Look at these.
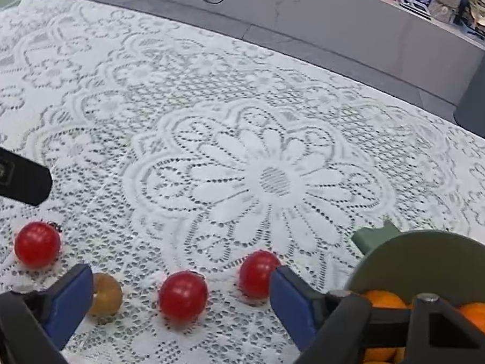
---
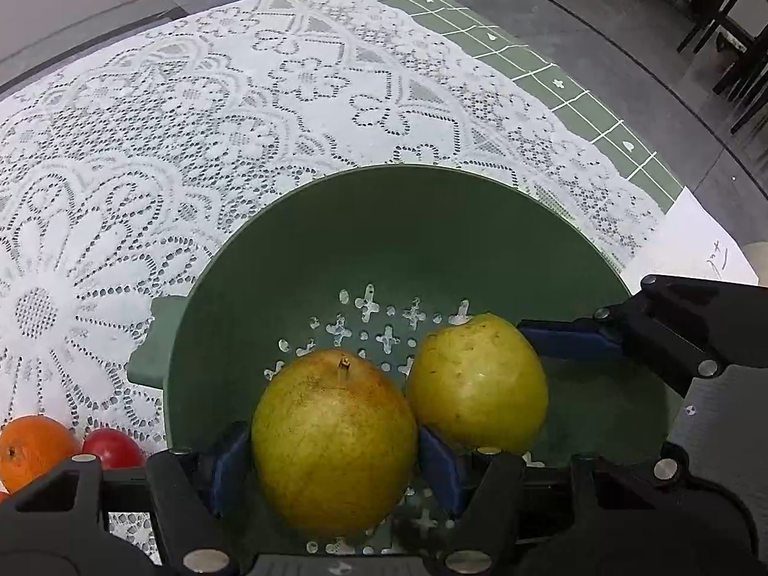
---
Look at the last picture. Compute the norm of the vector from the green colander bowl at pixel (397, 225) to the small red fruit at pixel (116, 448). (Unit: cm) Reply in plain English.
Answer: Taking depth into account, the green colander bowl at pixel (397, 225) and the small red fruit at pixel (116, 448) are 16.8 centimeters apart.
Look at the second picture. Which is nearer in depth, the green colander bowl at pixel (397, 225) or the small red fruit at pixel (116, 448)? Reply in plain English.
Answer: When the green colander bowl at pixel (397, 225) and the small red fruit at pixel (116, 448) are compared by distance to the camera, the closer is the small red fruit.
